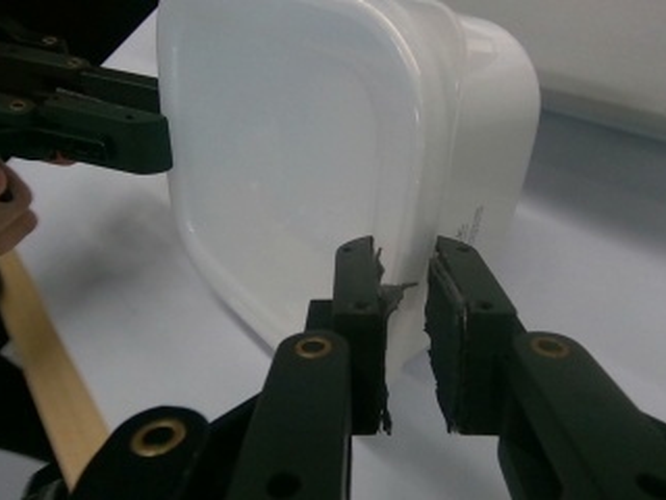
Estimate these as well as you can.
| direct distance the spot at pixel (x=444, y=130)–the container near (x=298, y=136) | 55 mm |
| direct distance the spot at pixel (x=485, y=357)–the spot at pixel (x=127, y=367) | 220 mm |
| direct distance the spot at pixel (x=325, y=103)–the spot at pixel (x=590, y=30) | 142 mm |
